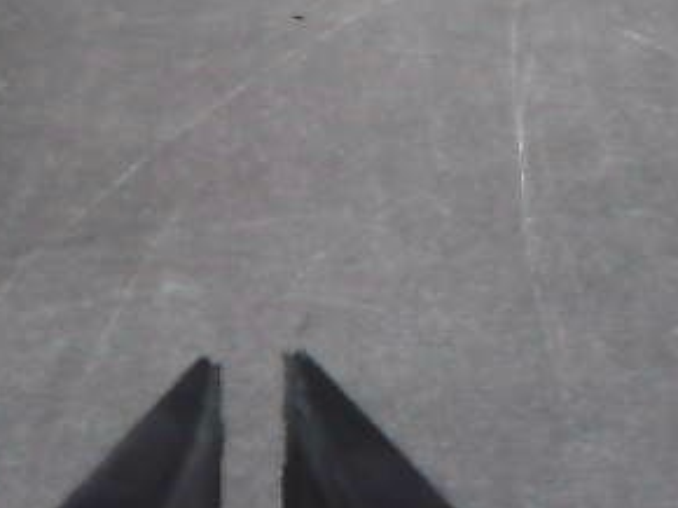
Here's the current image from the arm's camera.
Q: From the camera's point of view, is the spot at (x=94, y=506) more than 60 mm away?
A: Yes.
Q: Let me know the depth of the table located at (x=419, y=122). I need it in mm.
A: Around 393 mm.
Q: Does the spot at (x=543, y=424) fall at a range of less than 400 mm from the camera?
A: Yes.
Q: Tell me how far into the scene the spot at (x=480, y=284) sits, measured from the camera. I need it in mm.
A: 327 mm or so.
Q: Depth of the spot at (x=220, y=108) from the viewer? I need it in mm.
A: Estimated at 383 mm.
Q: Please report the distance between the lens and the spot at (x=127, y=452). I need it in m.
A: Depth: 0.10 m.
